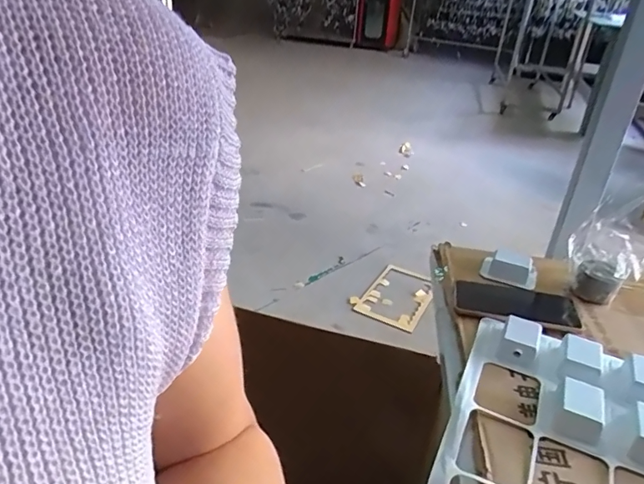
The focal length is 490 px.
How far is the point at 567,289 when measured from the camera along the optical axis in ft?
2.412

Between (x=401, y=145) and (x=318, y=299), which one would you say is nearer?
(x=318, y=299)

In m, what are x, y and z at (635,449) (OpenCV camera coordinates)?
(0.306, 0.202, 0.476)

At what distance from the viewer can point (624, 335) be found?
2.257 feet

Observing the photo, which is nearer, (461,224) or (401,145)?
(461,224)

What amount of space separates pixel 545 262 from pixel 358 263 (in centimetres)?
109.4

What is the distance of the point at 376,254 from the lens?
1.913 m

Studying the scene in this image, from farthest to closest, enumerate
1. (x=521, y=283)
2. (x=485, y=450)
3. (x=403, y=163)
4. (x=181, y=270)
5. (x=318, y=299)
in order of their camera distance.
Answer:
(x=403, y=163) → (x=318, y=299) → (x=521, y=283) → (x=485, y=450) → (x=181, y=270)

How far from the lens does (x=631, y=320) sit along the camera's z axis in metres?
0.686

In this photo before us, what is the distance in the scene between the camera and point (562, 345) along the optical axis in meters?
0.613

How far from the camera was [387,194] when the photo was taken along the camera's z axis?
230.6cm

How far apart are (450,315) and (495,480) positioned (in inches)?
9.52

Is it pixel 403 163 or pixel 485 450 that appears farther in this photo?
pixel 403 163

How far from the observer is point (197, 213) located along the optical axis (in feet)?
0.621

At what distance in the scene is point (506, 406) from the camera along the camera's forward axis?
0.527 metres

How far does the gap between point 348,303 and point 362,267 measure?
23.1cm

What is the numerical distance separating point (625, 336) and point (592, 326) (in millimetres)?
55

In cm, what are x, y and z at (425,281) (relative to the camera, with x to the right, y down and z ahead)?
(36.5, 14.0, 173.0)

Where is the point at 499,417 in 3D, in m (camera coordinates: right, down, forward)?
(0.186, 0.184, 0.511)

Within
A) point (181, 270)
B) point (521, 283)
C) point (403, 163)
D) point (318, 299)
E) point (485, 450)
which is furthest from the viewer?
point (403, 163)

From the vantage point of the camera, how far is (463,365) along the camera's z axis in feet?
1.915

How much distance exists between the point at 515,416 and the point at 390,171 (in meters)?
2.119

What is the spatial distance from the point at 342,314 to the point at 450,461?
3.820 ft
